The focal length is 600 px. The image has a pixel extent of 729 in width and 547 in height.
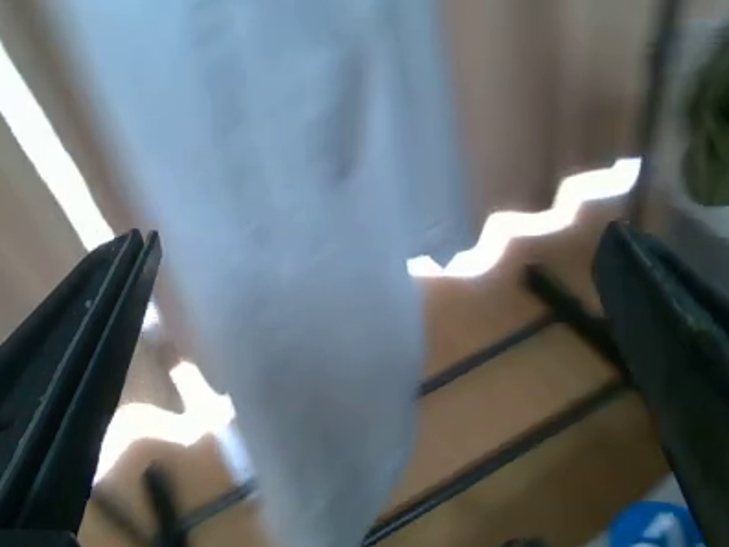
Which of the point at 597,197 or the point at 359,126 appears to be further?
the point at 597,197

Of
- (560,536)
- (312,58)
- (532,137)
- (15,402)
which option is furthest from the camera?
(532,137)

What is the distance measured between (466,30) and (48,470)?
85.3cm

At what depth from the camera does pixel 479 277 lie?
1118 mm

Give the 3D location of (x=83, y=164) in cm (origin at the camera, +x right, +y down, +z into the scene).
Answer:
(-32.3, -12.5, 67.1)

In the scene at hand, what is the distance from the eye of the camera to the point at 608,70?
1.023 m

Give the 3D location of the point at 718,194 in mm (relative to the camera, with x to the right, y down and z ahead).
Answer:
(337, -76, 598)

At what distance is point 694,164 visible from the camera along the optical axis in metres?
0.607

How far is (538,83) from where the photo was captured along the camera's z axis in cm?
96.7

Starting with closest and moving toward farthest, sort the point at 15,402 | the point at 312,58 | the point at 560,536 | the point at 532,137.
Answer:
the point at 15,402
the point at 312,58
the point at 560,536
the point at 532,137

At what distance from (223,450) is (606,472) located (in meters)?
0.574

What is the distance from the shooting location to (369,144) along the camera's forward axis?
46.5cm

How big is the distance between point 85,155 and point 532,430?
0.715 meters

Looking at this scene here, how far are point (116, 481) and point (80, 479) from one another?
3.110 ft

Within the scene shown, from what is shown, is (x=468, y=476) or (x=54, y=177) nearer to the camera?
(x=54, y=177)

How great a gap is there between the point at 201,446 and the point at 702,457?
942 mm

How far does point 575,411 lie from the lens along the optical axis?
0.921 meters

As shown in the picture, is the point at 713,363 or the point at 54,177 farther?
the point at 54,177

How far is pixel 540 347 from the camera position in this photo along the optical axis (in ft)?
3.308

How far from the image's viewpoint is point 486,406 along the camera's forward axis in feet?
3.109

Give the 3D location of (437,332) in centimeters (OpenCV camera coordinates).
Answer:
(12.1, 10.2, 106.0)

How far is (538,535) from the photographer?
2.655 ft
